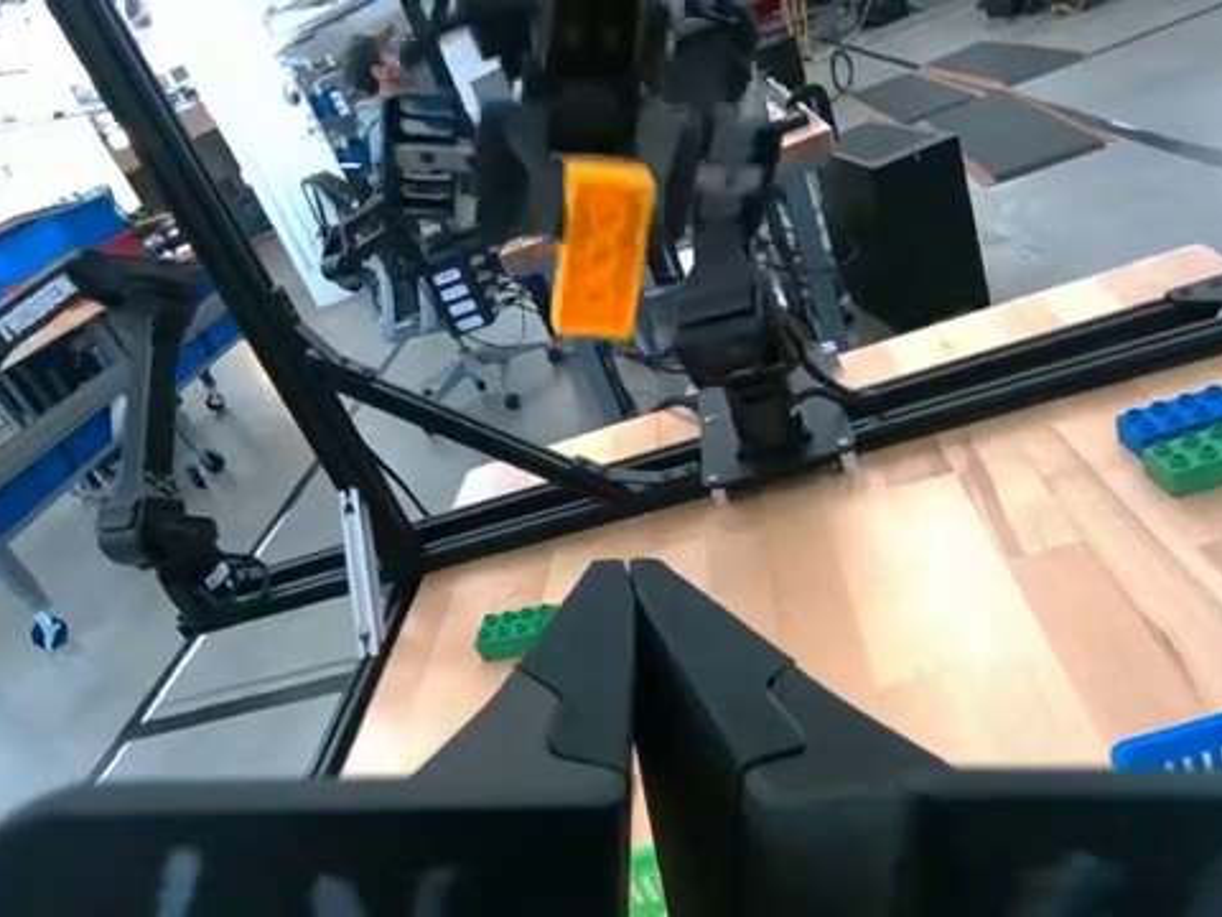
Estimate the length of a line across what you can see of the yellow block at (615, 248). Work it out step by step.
Actual size ≈ 3.2 cm
Endpoints: (560, 243), (646, 252)
Size in pixels = √((646 − 560)² + (252 − 243)²) = 86 px
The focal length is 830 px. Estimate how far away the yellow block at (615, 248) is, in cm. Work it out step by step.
Distance from the camera = focal length × actual size ÷ size in pixels = 830 × 3.2 ÷ 86 = 30.9 cm
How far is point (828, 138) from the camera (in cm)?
170.7
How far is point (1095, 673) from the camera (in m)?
0.42
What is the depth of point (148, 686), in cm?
252.3
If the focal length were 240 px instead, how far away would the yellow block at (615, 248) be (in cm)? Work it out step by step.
Distance from the camera = focal length × actual size ÷ size in pixels = 240 × 3.2 ÷ 86 = 8.9 cm
